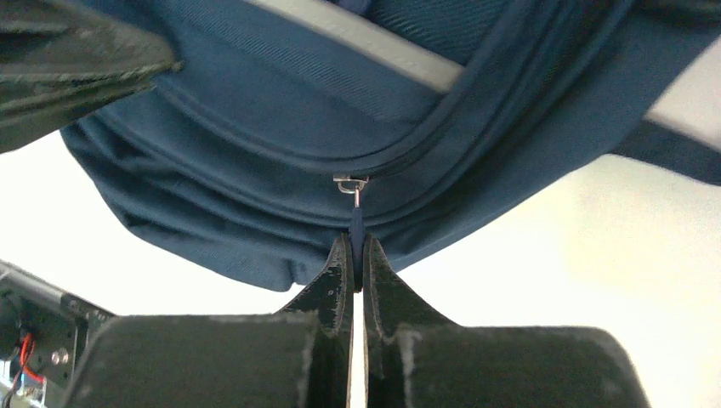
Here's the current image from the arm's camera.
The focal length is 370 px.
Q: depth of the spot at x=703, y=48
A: ~5.5 in
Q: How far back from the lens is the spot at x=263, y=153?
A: ~6.4 in
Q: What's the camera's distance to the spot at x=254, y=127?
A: ~6.3 in
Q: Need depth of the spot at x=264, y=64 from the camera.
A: ~6.0 in
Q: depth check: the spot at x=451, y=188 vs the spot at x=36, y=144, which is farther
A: The spot at x=36, y=144
